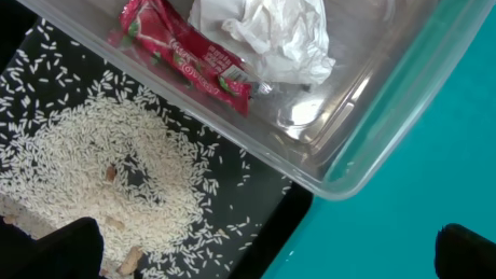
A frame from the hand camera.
How much do the fingers need to go left or right to get in line with the red sauce packet at <153, 23>?
Options: right by 8.4 cm | left by 8.4 cm
left by 8.4 cm
Along the tool's pointing axis, how far past the tip is the red sauce packet at <153, 23>?
Options: 11.7 cm | 18.4 cm | 45.9 cm | 29.1 cm
18.4 cm
